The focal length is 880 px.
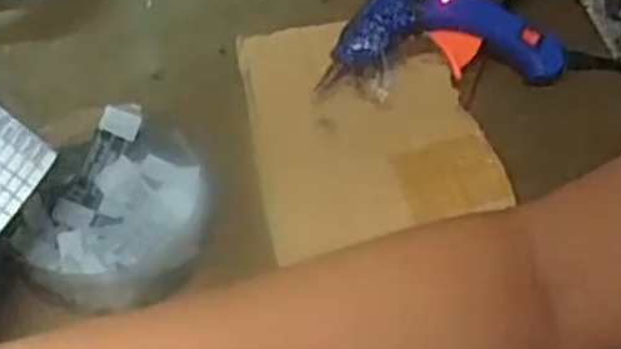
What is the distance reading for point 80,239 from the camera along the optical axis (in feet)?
1.42

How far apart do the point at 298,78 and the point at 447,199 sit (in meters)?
0.12

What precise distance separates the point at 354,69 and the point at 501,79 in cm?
8.8

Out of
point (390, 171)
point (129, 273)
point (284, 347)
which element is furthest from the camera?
point (390, 171)

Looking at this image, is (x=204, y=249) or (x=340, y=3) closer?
(x=204, y=249)

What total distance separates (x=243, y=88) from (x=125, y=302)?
0.14 meters

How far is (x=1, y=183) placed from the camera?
1.241 ft

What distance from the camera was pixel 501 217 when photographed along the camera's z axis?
0.36 metres

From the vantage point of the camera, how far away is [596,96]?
499 millimetres

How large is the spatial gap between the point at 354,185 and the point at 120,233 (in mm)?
122

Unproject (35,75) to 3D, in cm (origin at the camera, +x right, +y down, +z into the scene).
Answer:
(-16.4, -6.0, 54.2)

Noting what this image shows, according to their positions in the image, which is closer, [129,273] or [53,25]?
[129,273]

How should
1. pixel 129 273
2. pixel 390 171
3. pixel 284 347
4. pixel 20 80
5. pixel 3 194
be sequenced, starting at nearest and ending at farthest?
pixel 284 347 < pixel 3 194 < pixel 129 273 < pixel 390 171 < pixel 20 80

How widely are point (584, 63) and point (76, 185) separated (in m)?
0.30

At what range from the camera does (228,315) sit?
0.34m

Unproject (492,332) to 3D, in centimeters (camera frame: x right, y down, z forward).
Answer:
(7.2, 6.2, 34.5)

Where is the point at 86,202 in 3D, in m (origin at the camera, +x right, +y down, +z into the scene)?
(-0.112, 0.013, 0.458)

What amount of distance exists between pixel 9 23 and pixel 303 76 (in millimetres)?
197

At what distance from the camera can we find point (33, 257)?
443 mm

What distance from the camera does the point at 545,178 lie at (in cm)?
49.1

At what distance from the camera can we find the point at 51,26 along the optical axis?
1.876 ft

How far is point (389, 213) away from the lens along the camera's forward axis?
463mm
